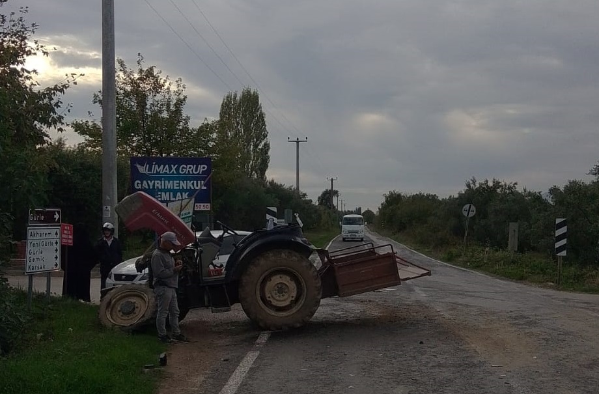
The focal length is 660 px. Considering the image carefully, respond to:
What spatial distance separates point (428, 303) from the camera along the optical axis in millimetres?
14242

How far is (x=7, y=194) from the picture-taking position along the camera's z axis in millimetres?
10133

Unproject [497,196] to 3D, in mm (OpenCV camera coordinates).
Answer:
(13701, -45, 45781)

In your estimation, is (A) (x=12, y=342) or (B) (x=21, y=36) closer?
(A) (x=12, y=342)

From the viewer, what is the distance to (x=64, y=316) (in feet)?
36.5

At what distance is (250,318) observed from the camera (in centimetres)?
1038

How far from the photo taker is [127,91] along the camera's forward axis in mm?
28344

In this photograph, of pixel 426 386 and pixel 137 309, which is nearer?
pixel 426 386

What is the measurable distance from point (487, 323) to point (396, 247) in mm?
35379

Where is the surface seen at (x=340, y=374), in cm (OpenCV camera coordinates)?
(48, 209, 783)

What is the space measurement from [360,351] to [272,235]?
2490 mm

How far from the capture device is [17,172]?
1014 cm

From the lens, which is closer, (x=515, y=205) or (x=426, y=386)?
(x=426, y=386)

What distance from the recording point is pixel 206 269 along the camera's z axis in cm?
1066

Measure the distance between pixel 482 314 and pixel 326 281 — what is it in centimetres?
342

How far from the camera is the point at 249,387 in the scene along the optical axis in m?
7.29

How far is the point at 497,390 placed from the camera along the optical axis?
6961mm

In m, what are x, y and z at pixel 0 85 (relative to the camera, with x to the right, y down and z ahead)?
(-5.03, -1.87, 11.13)

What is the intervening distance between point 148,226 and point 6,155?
2423 millimetres

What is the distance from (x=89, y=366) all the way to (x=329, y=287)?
4.56 m

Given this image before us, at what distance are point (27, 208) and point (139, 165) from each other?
4.74 meters

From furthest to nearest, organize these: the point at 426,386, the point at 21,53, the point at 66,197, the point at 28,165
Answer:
the point at 66,197 > the point at 21,53 > the point at 28,165 > the point at 426,386

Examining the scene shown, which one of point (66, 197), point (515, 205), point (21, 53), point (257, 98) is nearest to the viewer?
point (21, 53)
